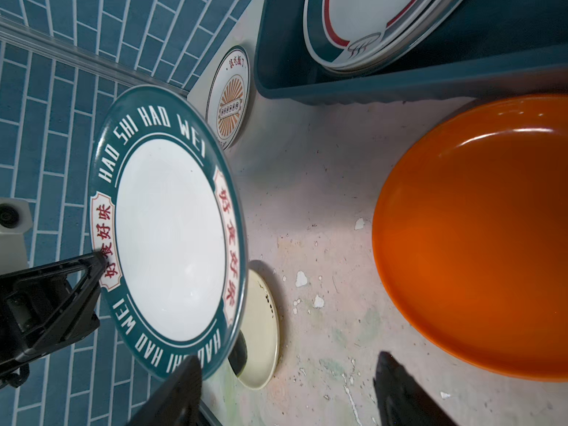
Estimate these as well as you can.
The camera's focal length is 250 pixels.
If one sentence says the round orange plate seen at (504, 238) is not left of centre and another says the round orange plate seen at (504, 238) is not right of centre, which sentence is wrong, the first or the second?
the second

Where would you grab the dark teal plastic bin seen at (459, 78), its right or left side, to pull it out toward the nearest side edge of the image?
right

